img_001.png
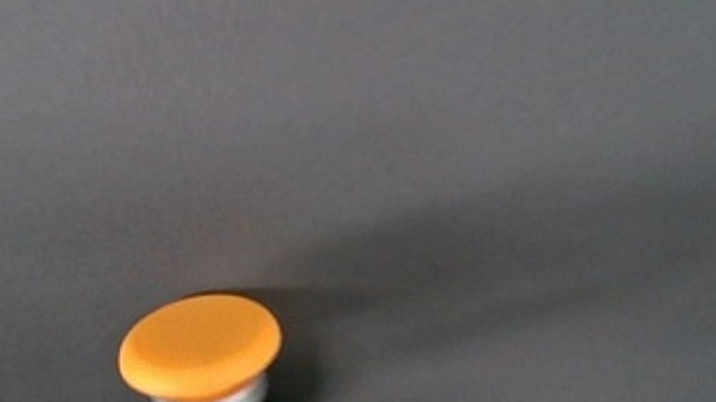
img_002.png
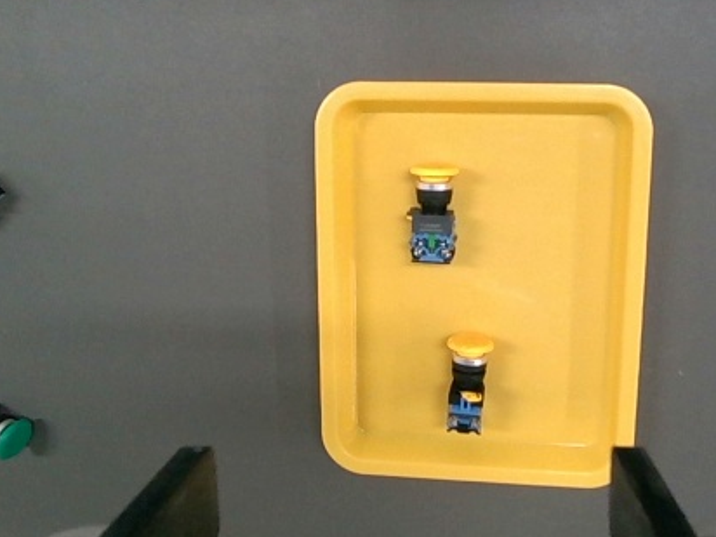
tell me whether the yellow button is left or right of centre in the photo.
Right.
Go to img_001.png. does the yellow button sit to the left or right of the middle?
Left.
